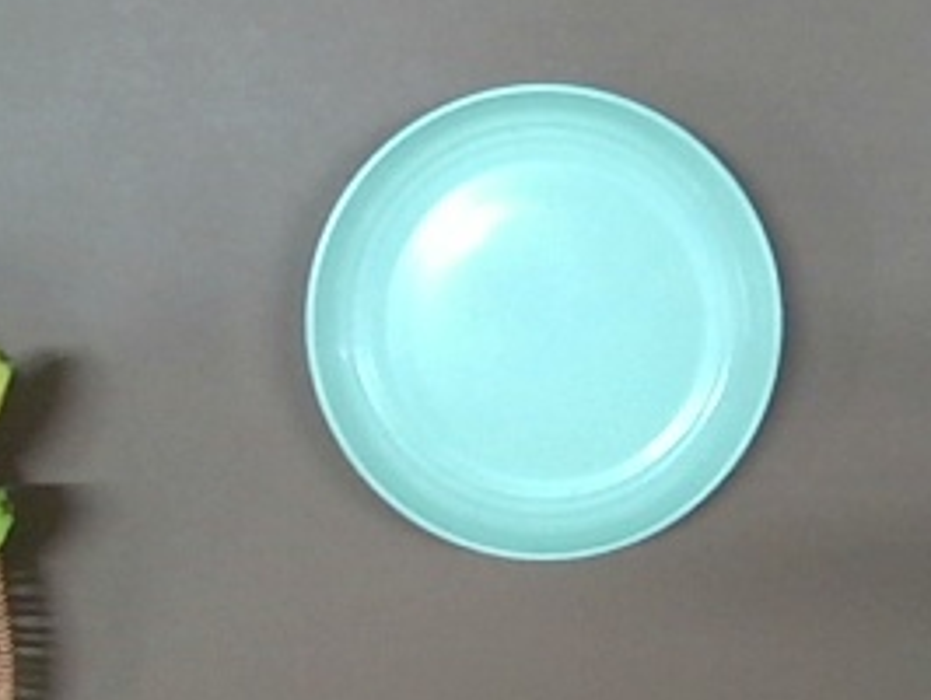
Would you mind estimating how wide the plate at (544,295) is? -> Approx. 0.198 m
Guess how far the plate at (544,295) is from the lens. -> Approx. 0.585 m
